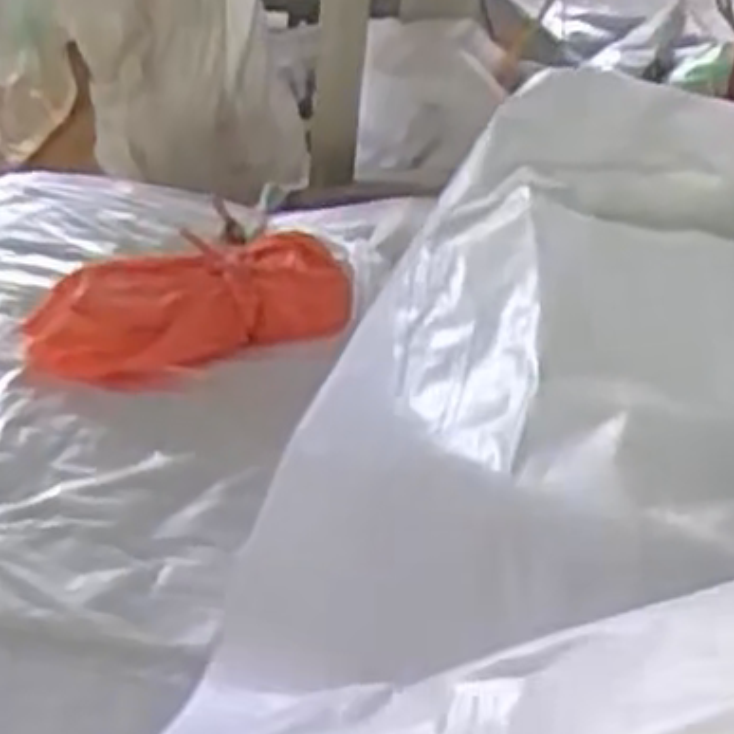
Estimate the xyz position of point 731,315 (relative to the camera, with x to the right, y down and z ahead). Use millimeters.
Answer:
(139, -19, 543)

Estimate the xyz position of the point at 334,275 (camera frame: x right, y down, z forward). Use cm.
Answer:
(-2.5, -6.7, 103.7)

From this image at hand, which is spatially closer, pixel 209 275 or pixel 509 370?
pixel 509 370

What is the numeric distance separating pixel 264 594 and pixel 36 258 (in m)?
0.56

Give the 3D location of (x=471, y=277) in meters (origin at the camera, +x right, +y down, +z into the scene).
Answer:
(0.046, -0.039, 0.624)

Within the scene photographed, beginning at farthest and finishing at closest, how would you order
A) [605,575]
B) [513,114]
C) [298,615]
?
[513,114] → [298,615] → [605,575]

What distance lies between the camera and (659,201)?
67.9 centimetres

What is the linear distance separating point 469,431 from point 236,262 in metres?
0.53

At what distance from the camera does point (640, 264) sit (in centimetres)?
59.1

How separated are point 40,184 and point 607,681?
944 millimetres

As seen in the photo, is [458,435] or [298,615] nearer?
[458,435]

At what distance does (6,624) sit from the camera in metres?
0.76

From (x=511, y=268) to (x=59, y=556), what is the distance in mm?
360

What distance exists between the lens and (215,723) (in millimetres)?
610

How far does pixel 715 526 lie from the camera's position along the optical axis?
0.46 metres

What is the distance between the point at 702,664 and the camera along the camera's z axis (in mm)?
375

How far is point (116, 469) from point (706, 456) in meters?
0.49

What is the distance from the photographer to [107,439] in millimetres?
916

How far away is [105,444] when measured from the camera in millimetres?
910

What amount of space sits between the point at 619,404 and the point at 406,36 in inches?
62.85

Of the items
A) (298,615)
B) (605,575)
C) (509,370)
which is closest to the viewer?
(605,575)

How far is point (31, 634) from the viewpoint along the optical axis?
0.75 m
